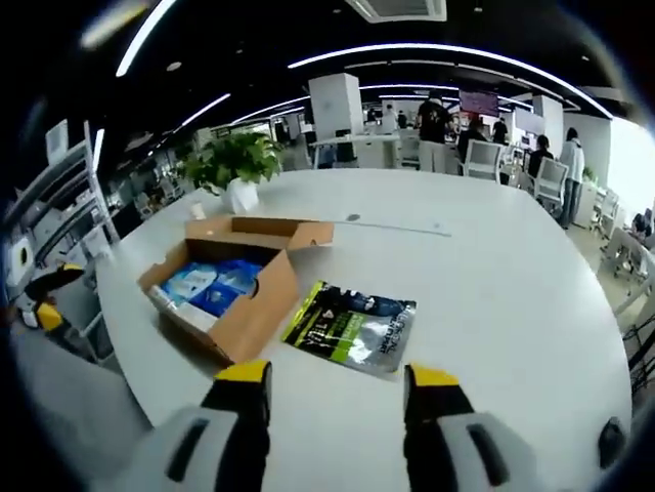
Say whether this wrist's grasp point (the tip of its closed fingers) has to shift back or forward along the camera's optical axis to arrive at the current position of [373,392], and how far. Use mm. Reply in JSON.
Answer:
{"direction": "forward", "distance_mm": 72}

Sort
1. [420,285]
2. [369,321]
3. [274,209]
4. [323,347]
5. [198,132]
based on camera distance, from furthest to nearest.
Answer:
1. [198,132]
2. [274,209]
3. [420,285]
4. [369,321]
5. [323,347]

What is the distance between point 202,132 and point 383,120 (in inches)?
209.96

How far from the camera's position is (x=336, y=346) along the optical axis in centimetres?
25.3

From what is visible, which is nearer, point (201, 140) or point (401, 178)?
point (401, 178)

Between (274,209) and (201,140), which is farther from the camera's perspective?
(201,140)

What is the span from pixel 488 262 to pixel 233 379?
0.43 metres

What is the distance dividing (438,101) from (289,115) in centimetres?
466.1

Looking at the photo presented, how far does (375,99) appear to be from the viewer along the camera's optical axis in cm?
500.9

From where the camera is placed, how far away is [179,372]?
22.5 centimetres

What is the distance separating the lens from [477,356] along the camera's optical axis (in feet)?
0.67

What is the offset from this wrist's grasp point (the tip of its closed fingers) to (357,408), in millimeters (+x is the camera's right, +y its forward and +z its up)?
(10, 59, -94)

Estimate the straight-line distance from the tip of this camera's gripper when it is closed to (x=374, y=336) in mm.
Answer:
140

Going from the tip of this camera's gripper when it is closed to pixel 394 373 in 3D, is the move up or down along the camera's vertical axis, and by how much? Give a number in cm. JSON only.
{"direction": "down", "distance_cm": 6.7}

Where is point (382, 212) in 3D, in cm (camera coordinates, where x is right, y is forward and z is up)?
(12.0, 55.1, 13.5)

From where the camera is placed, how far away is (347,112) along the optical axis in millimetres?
4422

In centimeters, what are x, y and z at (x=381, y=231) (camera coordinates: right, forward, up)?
(9.9, 47.3, 7.3)

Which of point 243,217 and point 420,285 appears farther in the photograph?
point 243,217

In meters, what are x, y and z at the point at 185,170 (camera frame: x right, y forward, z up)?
(-0.528, 0.565, 0.326)

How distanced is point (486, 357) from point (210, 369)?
0.36 meters

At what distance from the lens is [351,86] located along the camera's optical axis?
4202mm

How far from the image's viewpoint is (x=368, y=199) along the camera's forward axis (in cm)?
64.1

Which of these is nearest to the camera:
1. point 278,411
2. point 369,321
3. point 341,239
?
point 278,411

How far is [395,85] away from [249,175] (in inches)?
258.41

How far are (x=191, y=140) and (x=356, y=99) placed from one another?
496.0 centimetres

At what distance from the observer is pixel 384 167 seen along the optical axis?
9.553 ft

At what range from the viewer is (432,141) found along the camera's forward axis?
2.16 meters
